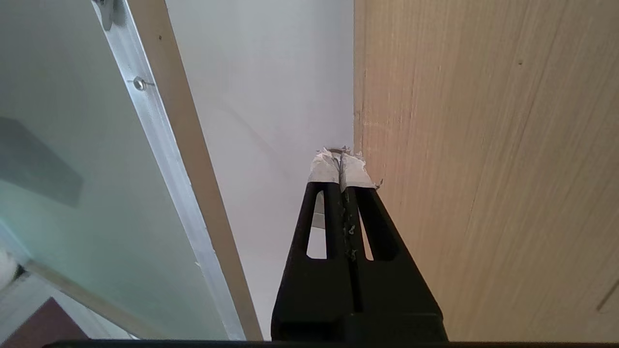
Operator: I'm trying to tell which is farther from the camera, the surface at (37, 269) or the surface at (132, 57).
Robot: The surface at (37, 269).
Operator: Is the surface at (185, 189) farther from the camera than the surface at (145, 83), or is it the other way around?
Robot: The surface at (185, 189).
Operator: how far away is the surface at (219, 244) from the camera in this shot
No need to be exact.
Robot: 26cm.
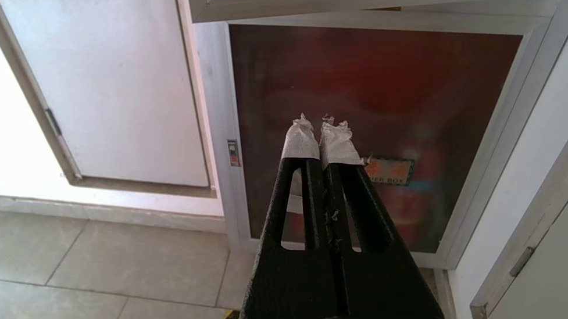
Operator: I'm trying to tell which is farther from the camera, the surface at (170, 150) or the surface at (497, 297).
Robot: The surface at (170, 150).
Operator: Is the surface at (22, 111) farther from the camera than the surface at (64, 254), or is it the other way around?
Robot: The surface at (64, 254).
Operator: how far away is the surface at (24, 13) from the camera in this shot
No need to be exact.
Robot: 101cm.
